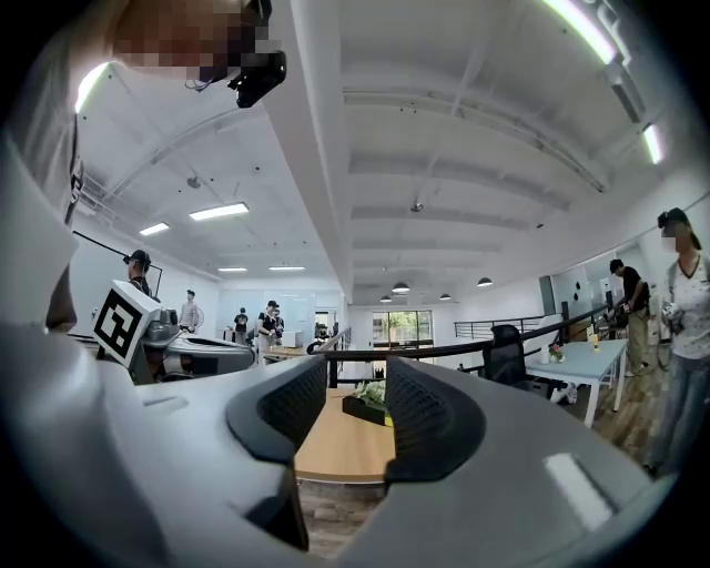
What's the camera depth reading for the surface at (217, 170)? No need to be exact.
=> 224 centimeters.
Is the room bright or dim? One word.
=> Bright
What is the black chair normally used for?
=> Sitting at a desk
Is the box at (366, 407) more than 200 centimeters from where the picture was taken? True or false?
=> False.
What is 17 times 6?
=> 102
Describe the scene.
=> A wide fisheye view shows a bright indoor workspace with white walls and a white ceiling, with a gripper's dark jaws in the foreground. Several people, some wearing caps, are standing around the room. There are tables, a black office chair, a dark railing and some potted greenery.
